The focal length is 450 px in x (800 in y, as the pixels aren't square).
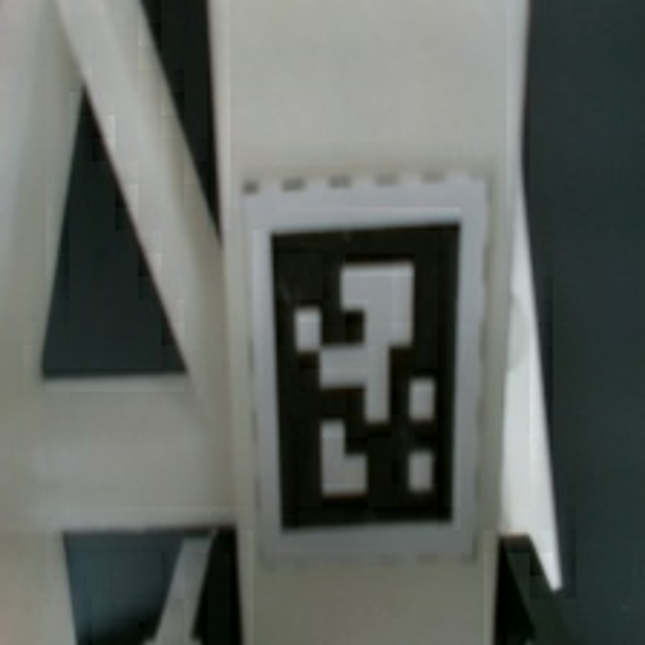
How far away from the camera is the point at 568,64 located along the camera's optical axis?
0.794 ft

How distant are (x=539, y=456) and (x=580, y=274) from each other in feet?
0.209

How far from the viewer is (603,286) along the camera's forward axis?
25.0 cm

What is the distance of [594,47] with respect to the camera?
241 millimetres

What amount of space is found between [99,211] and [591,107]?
265mm

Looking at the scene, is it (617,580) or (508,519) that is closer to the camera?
(508,519)

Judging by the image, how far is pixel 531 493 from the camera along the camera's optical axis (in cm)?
23.1

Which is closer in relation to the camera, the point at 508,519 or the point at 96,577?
the point at 508,519

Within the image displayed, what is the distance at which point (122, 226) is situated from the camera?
24.4 cm

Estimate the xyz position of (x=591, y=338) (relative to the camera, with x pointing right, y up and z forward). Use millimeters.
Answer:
(146, -6, 252)

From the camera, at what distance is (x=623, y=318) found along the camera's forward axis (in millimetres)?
251

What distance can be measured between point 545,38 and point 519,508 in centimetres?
13.9

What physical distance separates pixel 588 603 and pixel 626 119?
154 millimetres

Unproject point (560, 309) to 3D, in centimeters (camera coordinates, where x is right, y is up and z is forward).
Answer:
(12.8, 0.2, 25.0)

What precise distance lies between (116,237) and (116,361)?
3.8 centimetres

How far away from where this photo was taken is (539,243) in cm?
24.8

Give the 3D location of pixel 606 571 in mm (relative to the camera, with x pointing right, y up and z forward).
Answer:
(160, -82, 262)

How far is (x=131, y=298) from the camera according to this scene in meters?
0.248

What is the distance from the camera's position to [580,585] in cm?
26.2

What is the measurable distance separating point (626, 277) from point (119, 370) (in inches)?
11.00
